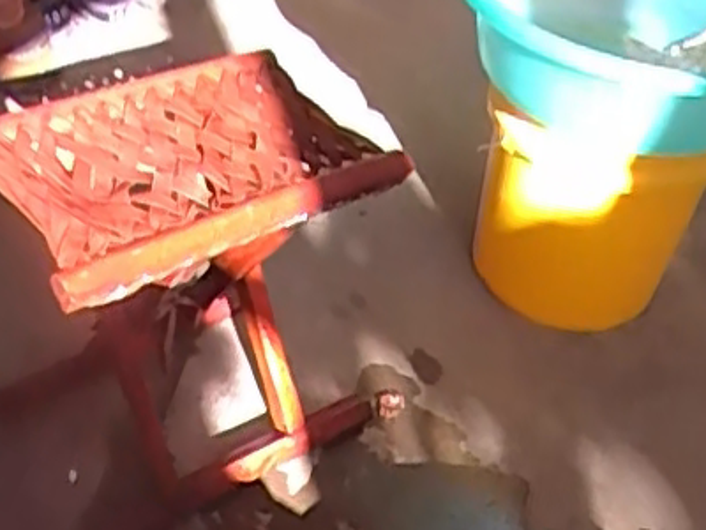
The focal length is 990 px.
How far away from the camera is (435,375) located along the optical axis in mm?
1106

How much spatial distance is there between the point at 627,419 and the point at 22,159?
697 millimetres

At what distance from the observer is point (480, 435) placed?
103.3cm

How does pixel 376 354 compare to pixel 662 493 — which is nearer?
pixel 662 493

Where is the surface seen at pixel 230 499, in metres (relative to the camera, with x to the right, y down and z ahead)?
(-0.117, 0.223, 0.938)

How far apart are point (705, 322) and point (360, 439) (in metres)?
0.51

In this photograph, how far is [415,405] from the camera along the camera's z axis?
3.442 feet

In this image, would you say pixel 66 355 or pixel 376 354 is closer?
pixel 66 355

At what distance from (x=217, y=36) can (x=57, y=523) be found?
0.97 meters

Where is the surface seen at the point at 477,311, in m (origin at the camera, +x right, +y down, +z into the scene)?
(0.162, 0.061, 1.287)

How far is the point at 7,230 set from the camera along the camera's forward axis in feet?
3.81

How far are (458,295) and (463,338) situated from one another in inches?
2.25

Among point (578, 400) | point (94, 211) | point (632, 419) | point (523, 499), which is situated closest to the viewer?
point (94, 211)

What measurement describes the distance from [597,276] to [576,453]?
23.1cm

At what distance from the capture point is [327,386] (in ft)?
3.51

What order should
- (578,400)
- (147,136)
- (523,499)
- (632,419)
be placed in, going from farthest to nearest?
(578,400), (632,419), (523,499), (147,136)

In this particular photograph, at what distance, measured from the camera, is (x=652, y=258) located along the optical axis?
1.09 m

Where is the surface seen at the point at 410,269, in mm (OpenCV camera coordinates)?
(78, 6, 1347)

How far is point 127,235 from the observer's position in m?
0.72

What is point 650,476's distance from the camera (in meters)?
0.98

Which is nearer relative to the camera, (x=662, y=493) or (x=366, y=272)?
(x=662, y=493)

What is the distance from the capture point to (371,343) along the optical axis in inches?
44.14

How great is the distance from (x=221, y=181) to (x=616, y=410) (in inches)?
22.05
